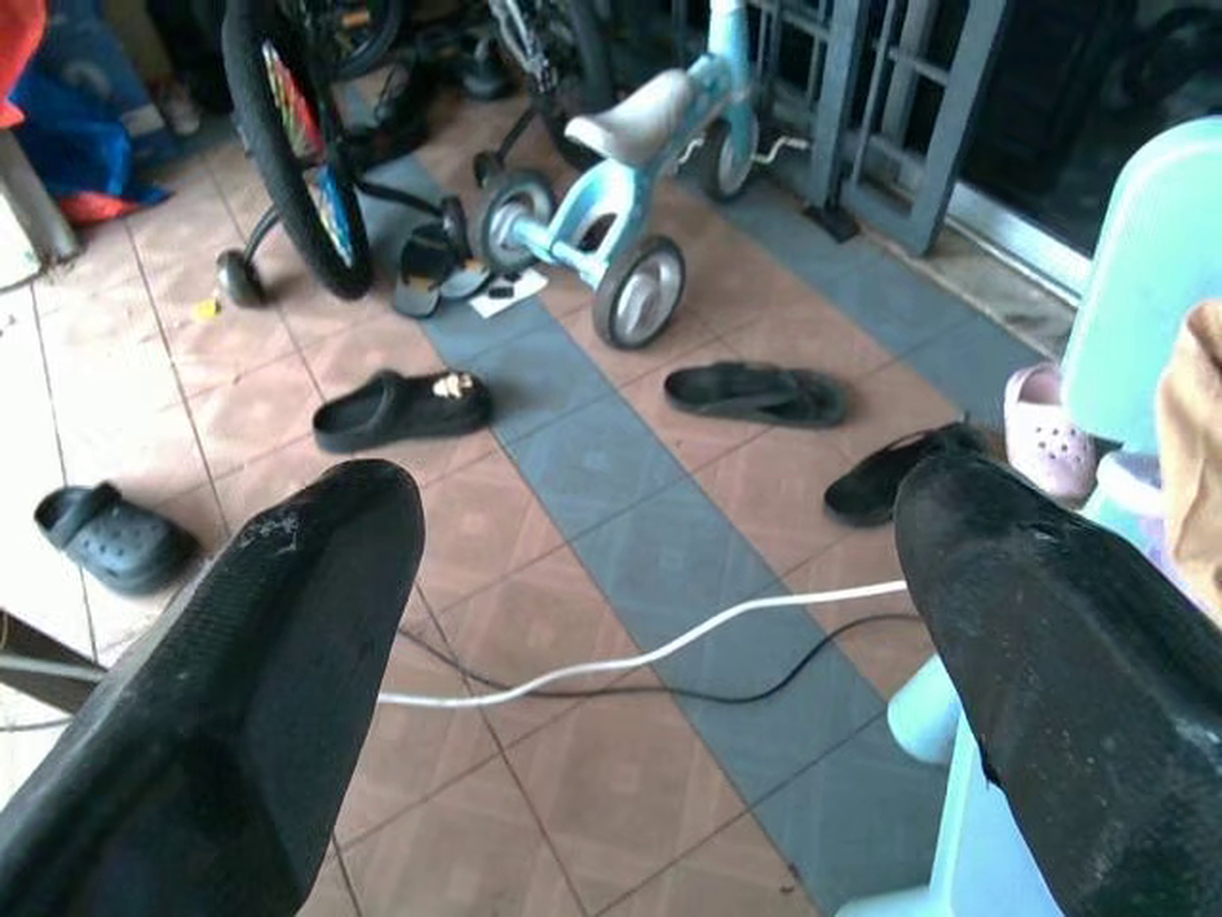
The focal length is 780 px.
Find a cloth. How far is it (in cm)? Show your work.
Location: (1190, 390)
Endpoints: (1189, 316), (1189, 583)
Span in the image = 583 - 316 = 267 px
Real span ≈ 10.4 cm
Depth = focal length * real span / span in the image = 780 * 10.4 / 267 = 30.4 cm
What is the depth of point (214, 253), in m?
1.39
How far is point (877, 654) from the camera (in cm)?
87.6
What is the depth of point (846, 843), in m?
0.77
